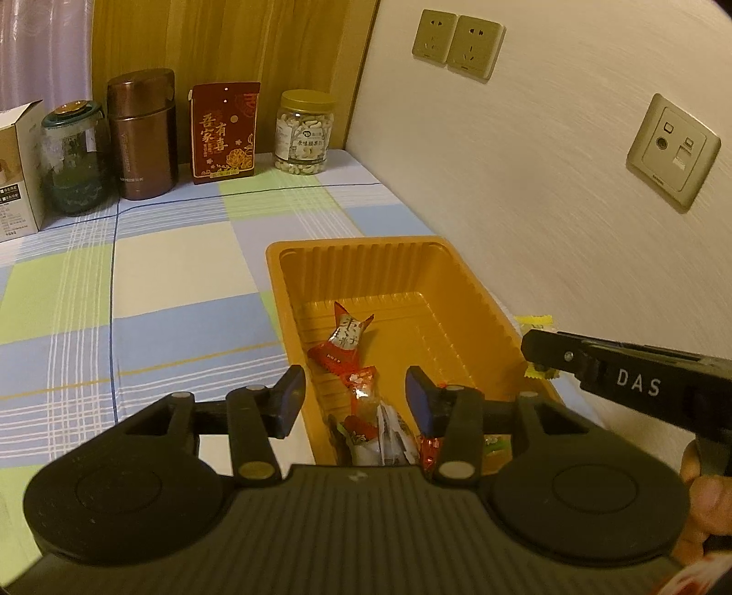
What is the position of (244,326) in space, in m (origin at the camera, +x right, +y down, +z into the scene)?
(-0.111, 0.036, 0.329)

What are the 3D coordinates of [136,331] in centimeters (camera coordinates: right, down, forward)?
(-22.1, 4.1, 29.2)

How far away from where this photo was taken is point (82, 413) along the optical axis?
21.5cm

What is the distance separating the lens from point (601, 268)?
30.2 centimetres

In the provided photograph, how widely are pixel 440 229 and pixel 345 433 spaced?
37.1cm

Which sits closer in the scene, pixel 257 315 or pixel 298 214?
pixel 257 315

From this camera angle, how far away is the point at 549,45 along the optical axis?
10.67 inches

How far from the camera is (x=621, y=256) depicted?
27.7cm

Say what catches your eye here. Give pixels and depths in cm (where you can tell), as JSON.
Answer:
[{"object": "yellow wrapper", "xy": [535, 323]}, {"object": "glass jar", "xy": [73, 158]}, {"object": "red box", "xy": [224, 133], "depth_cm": 45.8}, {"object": "brown canister", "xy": [144, 133], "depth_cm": 38.5}, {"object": "cashew jar", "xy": [304, 133], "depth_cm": 51.8}, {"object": "white carton", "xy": [18, 170]}]

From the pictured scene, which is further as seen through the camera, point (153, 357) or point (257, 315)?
point (257, 315)

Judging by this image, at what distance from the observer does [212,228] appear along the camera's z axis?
427 mm

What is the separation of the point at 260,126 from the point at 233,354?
1.464 feet

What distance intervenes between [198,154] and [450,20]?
0.430 meters

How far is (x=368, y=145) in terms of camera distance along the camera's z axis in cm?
62.8

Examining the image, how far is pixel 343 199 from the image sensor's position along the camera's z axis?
0.540 meters

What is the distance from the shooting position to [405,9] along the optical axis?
43.8 cm

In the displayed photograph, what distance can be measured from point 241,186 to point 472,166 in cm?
35.3

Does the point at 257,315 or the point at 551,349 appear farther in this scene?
the point at 257,315
